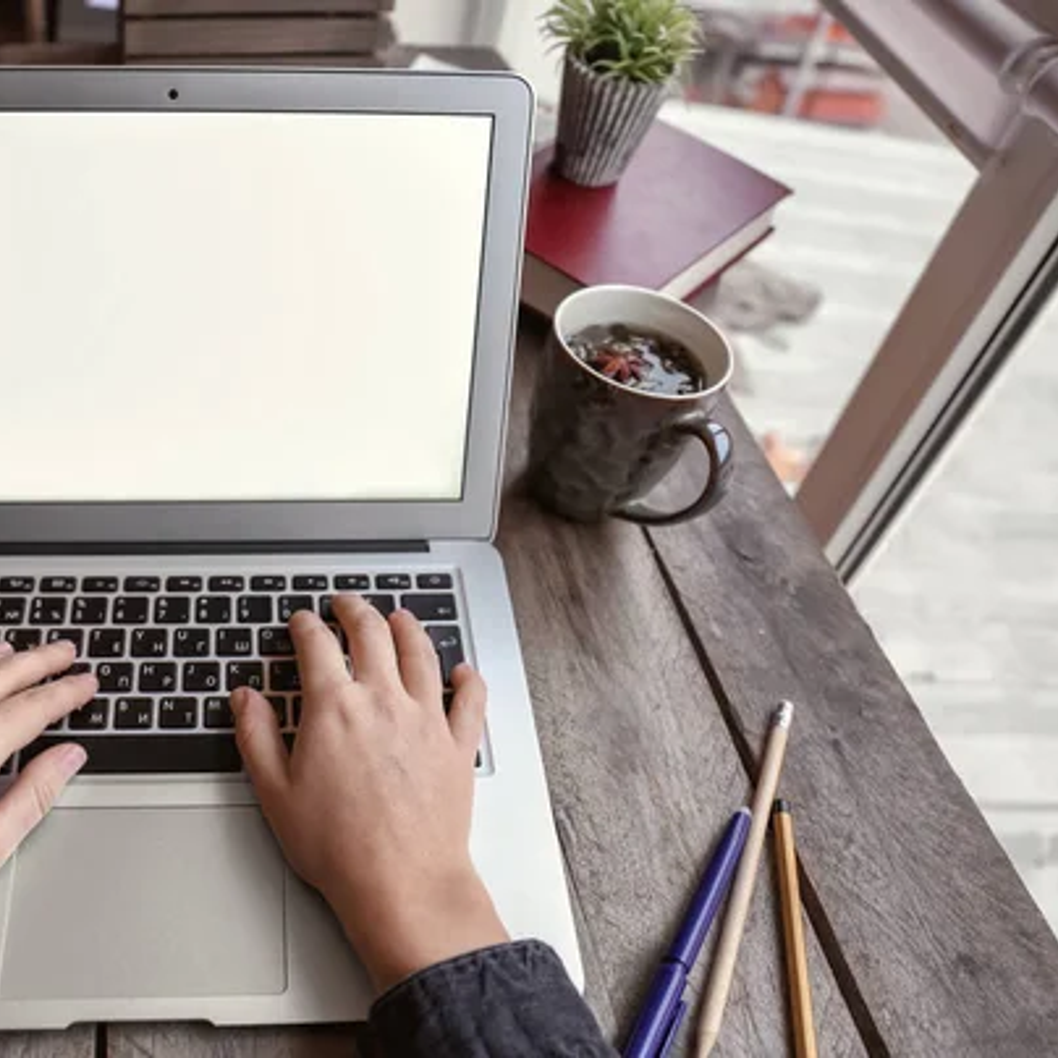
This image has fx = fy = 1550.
[request] Which is further into the scene, the ceramic mug at x=621, y=420 or the plant pot at x=601, y=124?
[reply] the plant pot
[request] distance from the plant pot at x=601, y=124 to the ceramic mug at x=621, y=420? No need to be exact.
[reply] 24 centimeters
[request] How far from the camera would you say the laptop keyboard at x=129, y=650 is? No need to be exact.
[reply] 66 centimeters
[request] Planning a pinch grasp on the ceramic mug at x=621, y=420: how wide is it? No need to be exact.
[reply] 9 centimeters
[request] How about the plant pot at x=601, y=124, does it exceed 3 centimeters across?
[reply] yes
[request] The laptop keyboard at x=129, y=650 from the keyboard key at x=147, y=752, distance? No need to be exact.
[reply] 5 centimeters
